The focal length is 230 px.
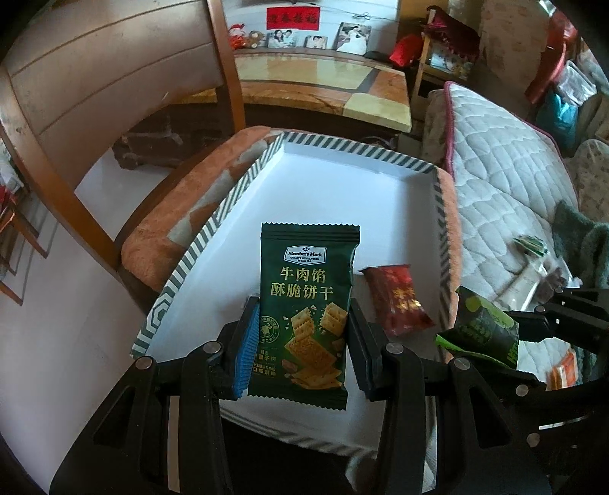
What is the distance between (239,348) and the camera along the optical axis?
0.079m

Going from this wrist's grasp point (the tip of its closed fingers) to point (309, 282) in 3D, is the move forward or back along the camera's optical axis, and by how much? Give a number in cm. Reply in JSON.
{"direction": "back", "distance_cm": 1.8}

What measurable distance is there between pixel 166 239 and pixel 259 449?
233mm

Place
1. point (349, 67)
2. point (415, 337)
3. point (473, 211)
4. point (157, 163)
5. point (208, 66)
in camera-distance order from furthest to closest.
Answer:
1. point (157, 163)
2. point (349, 67)
3. point (473, 211)
4. point (208, 66)
5. point (415, 337)

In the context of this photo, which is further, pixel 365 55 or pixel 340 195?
pixel 365 55

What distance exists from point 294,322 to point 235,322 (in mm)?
28

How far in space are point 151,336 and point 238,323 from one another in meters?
0.119

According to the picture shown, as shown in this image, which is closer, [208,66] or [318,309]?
[318,309]

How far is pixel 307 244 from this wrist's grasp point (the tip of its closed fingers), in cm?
3.9

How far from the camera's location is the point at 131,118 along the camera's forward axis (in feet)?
0.677

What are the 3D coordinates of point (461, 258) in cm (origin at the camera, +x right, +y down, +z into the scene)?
(19.5, 1.2, 24.0)

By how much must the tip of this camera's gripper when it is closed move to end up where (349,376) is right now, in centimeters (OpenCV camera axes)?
(3.7, 6.2, 2.8)

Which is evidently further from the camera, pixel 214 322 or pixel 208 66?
pixel 208 66

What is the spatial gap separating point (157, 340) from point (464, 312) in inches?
8.65

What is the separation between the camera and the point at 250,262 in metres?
0.222

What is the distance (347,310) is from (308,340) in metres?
0.023

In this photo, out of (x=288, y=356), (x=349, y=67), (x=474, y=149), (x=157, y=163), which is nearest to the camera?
(x=288, y=356)

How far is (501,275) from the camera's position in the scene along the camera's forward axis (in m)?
0.245

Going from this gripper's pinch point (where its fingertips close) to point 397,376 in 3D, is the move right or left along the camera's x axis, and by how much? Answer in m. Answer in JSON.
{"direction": "right", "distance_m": 0.031}

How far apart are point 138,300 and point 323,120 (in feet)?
1.762

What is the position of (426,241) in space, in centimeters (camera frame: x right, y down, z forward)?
(13.8, -0.9, 23.5)

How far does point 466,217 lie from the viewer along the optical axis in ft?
1.007

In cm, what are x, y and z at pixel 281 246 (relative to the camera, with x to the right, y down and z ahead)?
(-1.0, -0.1, 11.9)

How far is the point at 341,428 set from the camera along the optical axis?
0.135m

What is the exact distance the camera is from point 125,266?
0.222 metres

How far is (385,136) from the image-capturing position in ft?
1.680

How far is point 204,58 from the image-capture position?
25.0cm
